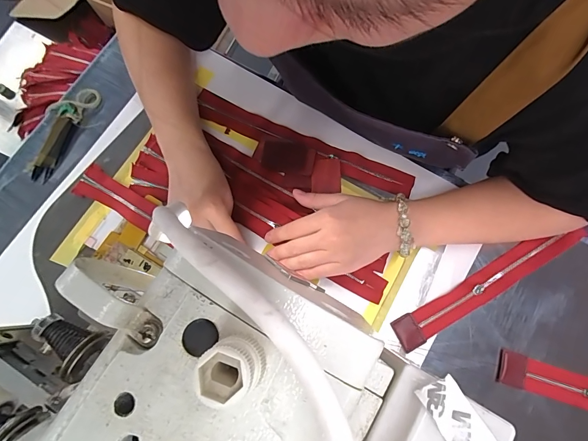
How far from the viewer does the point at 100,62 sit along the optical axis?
46.4 centimetres

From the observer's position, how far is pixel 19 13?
0.834 metres

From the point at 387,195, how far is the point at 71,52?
0.742 meters

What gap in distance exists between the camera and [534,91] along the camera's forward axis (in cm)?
19.7

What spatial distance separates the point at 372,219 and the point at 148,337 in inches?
10.00

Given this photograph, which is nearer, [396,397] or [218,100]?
[396,397]

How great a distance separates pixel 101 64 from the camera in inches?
18.29

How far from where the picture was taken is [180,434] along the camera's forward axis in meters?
0.114

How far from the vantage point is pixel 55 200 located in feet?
1.378

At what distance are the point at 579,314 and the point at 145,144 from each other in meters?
0.538

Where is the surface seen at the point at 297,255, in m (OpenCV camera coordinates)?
(0.004, 0.035, 0.343)

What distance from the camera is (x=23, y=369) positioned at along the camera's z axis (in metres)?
0.280

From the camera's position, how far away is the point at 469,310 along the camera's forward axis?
0.362 meters

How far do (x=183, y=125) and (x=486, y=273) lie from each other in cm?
37.4

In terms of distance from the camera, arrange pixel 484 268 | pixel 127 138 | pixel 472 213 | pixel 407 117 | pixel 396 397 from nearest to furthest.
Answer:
1. pixel 396 397
2. pixel 407 117
3. pixel 472 213
4. pixel 484 268
5. pixel 127 138

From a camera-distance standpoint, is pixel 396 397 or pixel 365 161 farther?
pixel 365 161

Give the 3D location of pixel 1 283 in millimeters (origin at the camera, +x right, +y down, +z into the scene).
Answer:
(-344, 75, 414)

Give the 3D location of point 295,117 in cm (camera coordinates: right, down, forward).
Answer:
(0.3, -13.1, 42.8)

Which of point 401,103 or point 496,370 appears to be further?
point 496,370

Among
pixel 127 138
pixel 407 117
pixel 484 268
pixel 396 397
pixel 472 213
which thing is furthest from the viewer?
pixel 127 138

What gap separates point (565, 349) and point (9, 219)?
0.648 metres

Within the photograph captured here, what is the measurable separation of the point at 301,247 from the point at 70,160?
316 mm

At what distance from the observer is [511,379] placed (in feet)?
1.122
